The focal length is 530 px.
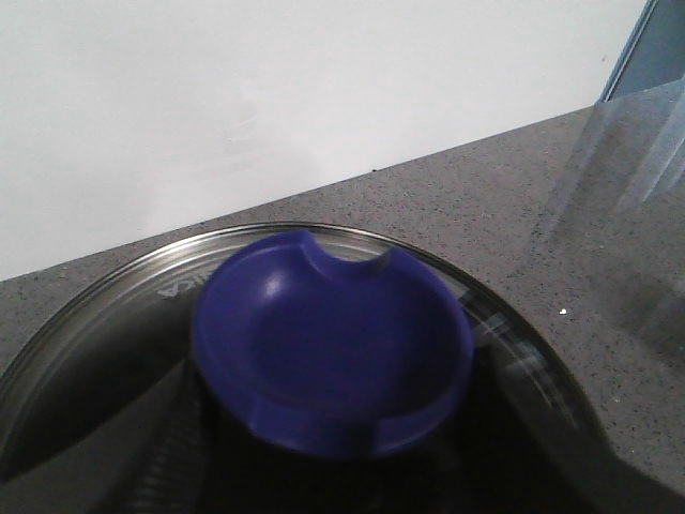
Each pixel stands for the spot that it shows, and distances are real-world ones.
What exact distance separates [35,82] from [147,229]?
134mm

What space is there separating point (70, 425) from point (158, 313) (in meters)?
0.04

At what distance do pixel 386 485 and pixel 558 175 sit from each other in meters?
0.47

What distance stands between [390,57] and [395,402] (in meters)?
0.36

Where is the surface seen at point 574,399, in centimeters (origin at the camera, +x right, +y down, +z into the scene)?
(7.1, 5.0, 16.4)

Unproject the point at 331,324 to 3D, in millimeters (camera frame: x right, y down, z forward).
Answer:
(-3, 21, 124)

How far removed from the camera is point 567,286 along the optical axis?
427mm

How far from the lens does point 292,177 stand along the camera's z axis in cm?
45.0

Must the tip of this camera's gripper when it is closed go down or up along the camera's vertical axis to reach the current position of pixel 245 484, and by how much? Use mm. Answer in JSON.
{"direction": "down", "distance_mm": 27}

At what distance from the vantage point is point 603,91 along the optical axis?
0.67 m

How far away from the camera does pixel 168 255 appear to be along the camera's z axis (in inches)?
7.26

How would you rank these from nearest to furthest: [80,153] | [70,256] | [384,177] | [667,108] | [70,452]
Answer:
[70,452] → [80,153] → [70,256] → [384,177] → [667,108]

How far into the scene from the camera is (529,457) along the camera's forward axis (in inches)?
3.26

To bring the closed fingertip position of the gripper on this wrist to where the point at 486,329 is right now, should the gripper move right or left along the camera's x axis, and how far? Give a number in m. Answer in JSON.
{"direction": "right", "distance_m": 0.049}

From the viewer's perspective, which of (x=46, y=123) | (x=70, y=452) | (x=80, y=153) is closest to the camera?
(x=70, y=452)

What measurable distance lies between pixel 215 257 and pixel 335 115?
26.7 cm

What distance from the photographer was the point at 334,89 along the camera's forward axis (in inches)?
16.28

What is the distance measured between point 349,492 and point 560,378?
7.6 cm

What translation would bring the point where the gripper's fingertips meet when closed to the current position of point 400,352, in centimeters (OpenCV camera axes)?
(1.3, -0.7, 0.3)

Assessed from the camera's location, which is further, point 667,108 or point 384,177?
point 667,108

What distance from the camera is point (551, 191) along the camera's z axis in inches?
20.50

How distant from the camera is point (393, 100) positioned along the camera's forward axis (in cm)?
46.2

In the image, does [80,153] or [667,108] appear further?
[667,108]

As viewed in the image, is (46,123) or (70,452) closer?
(70,452)

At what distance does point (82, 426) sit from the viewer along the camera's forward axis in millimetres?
148

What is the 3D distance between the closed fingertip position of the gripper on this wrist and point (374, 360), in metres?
0.009

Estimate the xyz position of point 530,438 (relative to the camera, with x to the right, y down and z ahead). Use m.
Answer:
(0.029, 0.031, 0.082)
